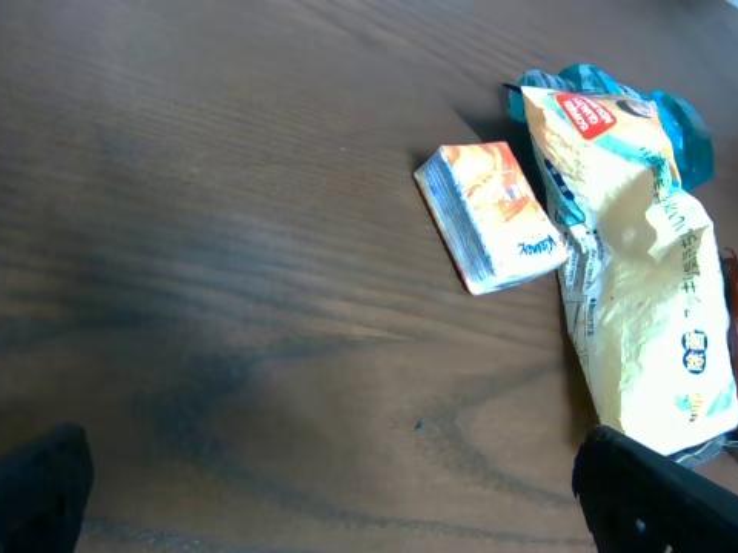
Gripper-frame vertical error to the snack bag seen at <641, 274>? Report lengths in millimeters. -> down: 33 millimeters
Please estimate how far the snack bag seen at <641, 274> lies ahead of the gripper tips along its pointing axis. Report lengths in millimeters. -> around 148 millimeters
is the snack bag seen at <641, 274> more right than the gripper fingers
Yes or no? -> yes
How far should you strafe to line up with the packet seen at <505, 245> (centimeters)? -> right: 8.3 centimeters
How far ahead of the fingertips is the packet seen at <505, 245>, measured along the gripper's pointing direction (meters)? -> around 0.146 meters
